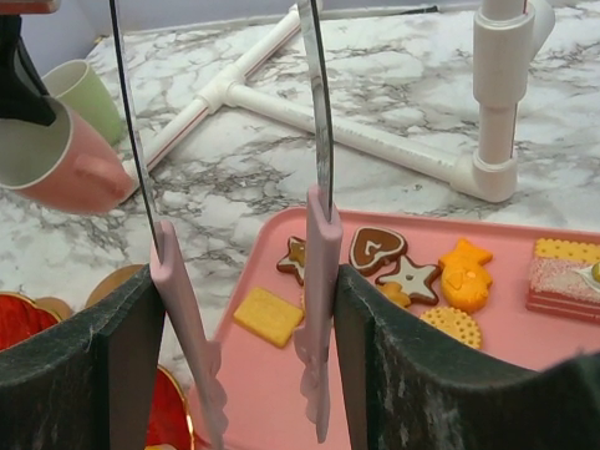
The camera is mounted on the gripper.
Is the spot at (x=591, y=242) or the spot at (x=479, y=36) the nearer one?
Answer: The spot at (x=479, y=36)
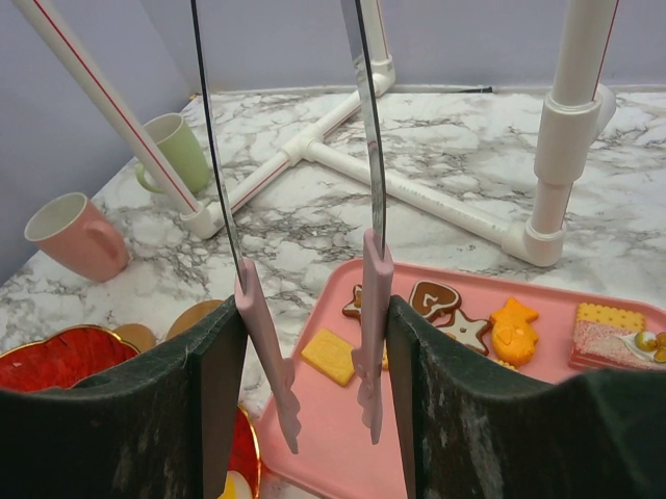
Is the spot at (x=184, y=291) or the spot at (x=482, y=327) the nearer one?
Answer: The spot at (x=482, y=327)
